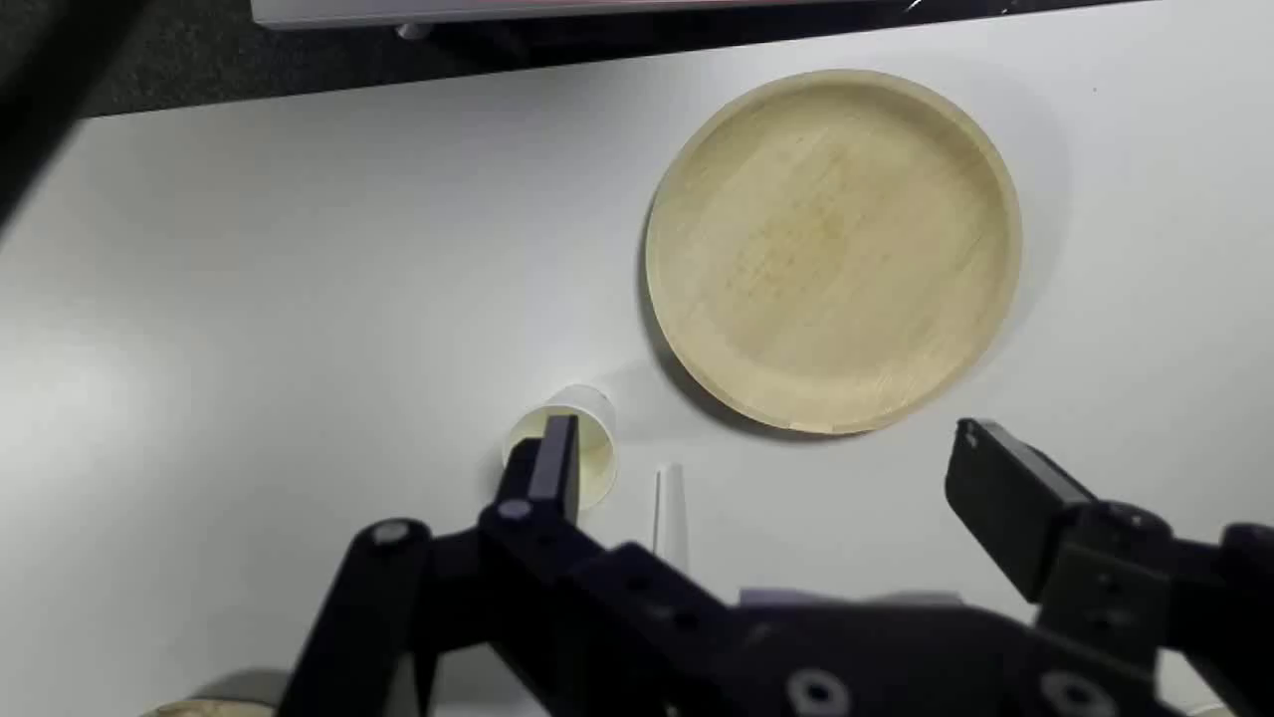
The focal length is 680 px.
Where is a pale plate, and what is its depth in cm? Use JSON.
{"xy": [834, 251], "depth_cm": 48.7}
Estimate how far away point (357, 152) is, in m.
0.502
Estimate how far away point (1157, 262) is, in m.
0.470
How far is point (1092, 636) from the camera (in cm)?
8.0
